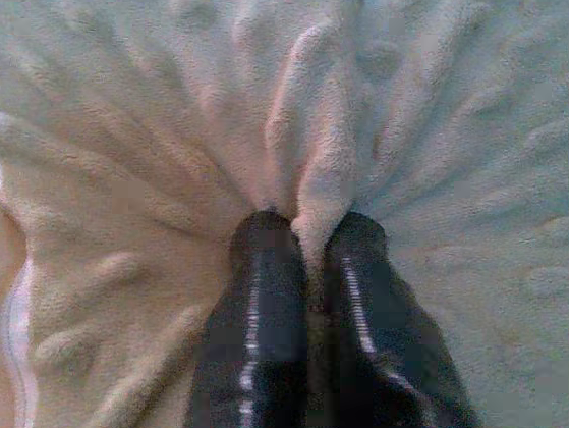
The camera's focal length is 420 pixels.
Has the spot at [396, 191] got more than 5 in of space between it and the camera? no
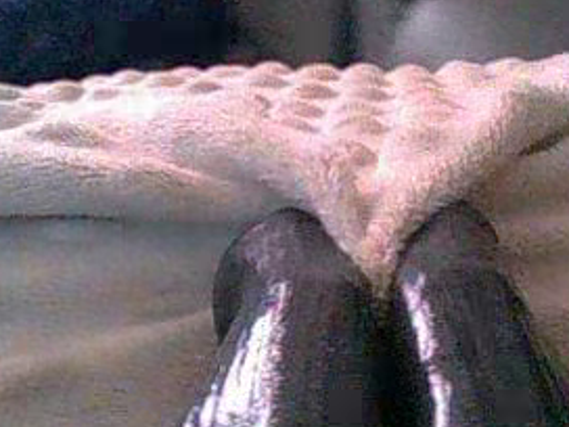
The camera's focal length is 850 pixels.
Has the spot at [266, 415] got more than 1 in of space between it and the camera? yes
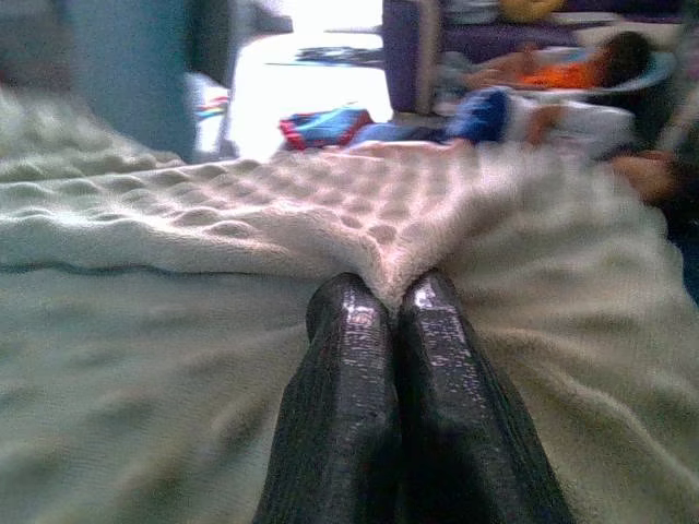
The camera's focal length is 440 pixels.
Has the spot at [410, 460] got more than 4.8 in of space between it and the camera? no
